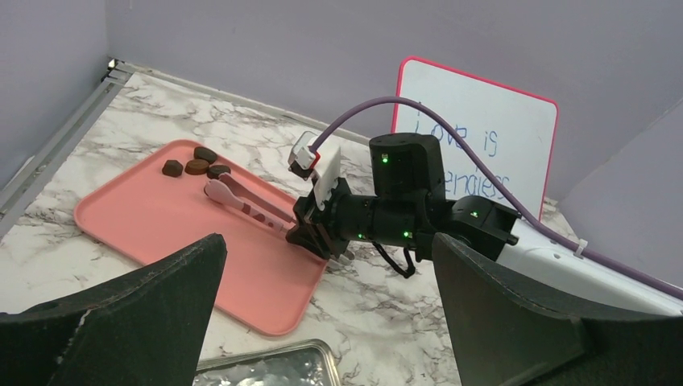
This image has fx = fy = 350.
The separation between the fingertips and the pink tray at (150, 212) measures 40.1 centimeters.
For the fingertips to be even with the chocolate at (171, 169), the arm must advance 27.9 centimeters.
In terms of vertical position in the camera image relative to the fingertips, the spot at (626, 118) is further up.
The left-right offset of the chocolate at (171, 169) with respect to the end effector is 24.3 centimeters left.
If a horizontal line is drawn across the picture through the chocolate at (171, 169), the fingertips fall below it.
